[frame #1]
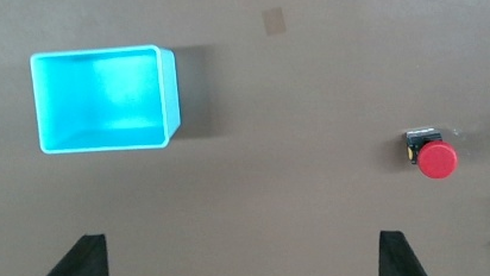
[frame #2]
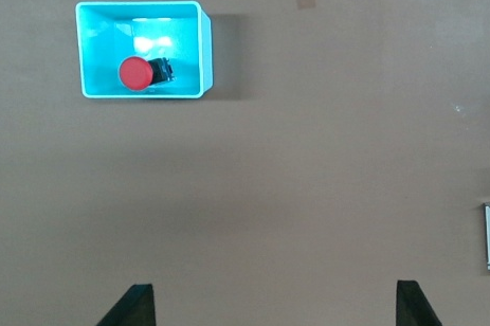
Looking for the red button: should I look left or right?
left

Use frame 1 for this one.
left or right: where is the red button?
right

